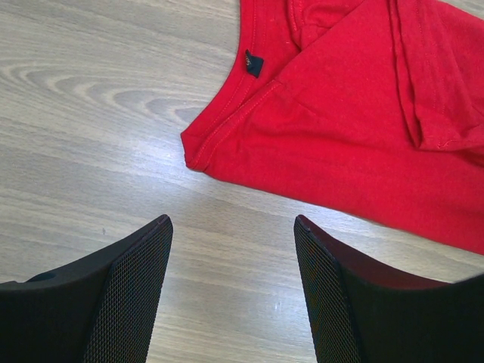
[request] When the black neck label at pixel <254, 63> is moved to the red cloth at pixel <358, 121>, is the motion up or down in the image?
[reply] down
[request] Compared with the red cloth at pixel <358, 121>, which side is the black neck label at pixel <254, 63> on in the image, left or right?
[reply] left
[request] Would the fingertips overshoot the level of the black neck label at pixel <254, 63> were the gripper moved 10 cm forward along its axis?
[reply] no
